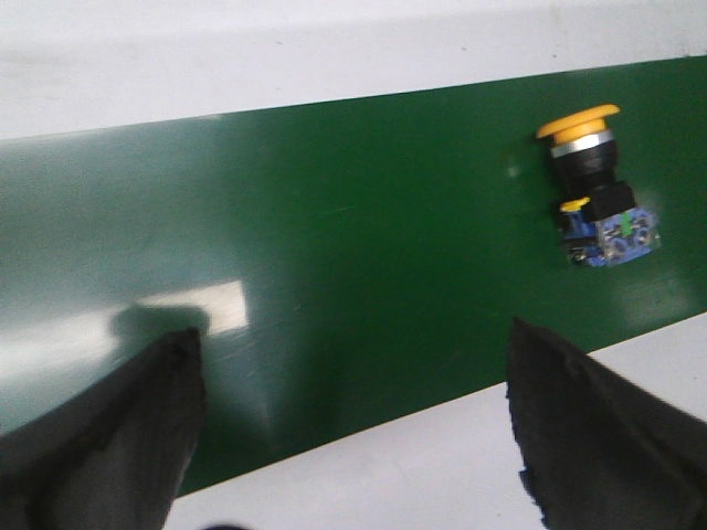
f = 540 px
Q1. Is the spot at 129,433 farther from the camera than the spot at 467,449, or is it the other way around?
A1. spot at 467,449

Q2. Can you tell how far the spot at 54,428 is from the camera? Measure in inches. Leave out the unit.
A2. 2.9

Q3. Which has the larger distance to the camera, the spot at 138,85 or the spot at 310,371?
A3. spot at 138,85

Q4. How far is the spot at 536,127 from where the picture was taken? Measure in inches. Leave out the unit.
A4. 11.0

